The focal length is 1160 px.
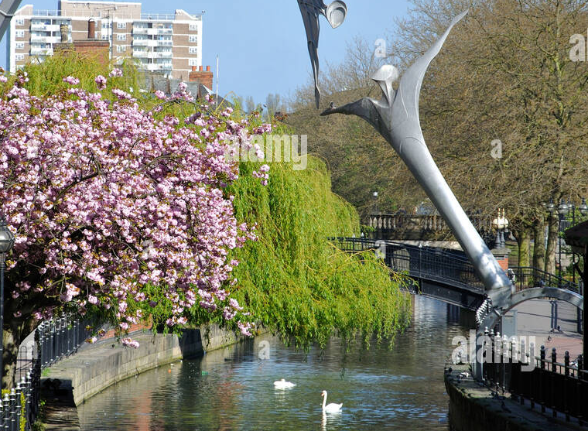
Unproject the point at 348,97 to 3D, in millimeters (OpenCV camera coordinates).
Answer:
(2981, -6432, 63419)

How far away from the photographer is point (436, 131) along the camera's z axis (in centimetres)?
4342

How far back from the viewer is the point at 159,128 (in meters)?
19.9

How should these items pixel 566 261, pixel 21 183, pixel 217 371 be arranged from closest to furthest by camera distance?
pixel 21 183
pixel 217 371
pixel 566 261

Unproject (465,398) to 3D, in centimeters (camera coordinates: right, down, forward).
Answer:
(338, 362, 2311)

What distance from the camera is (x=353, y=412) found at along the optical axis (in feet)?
88.4

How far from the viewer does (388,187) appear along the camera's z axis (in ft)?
154

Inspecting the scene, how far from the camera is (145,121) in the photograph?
65.2 feet

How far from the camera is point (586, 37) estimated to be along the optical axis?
134ft

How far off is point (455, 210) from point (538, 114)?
16726 mm

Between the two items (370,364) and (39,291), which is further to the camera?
(370,364)

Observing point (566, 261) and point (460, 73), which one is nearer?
point (460, 73)

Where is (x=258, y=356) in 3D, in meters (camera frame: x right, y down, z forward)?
(-1.15, 4.60, 38.02)

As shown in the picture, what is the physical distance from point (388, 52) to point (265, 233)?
25821 millimetres

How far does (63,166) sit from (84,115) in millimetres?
1713

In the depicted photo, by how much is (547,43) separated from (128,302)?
2472cm

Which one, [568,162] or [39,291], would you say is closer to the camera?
[39,291]

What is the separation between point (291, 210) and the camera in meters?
26.6

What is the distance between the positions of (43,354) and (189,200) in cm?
929

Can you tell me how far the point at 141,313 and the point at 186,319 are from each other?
2.89 m

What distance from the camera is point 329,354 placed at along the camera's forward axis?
3789 cm

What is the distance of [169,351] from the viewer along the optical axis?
3666 cm

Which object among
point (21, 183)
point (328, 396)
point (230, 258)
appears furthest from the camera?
point (328, 396)
